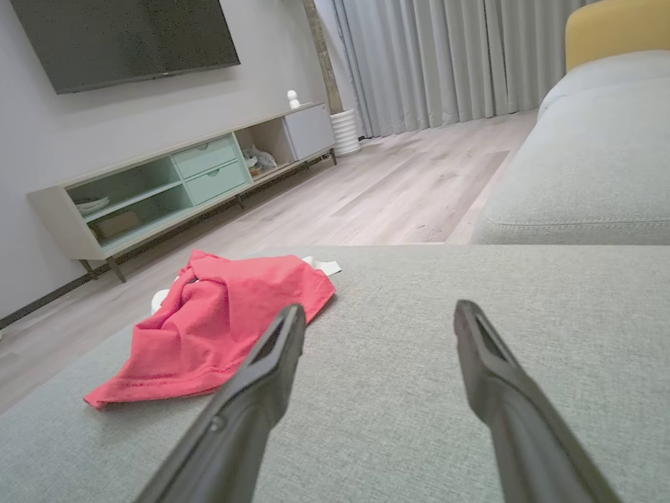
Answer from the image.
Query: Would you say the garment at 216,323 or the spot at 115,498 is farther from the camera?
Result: The garment at 216,323.
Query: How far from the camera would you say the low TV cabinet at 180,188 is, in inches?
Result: Roughly 85.1 in.
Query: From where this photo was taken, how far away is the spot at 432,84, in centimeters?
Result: Roughly 350.0 cm.
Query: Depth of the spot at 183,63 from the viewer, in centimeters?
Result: Roughly 239.8 cm.
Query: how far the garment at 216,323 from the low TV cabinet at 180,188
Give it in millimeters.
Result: Roughly 2028 mm.
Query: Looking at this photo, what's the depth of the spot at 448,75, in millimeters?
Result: Roughly 3386 mm.
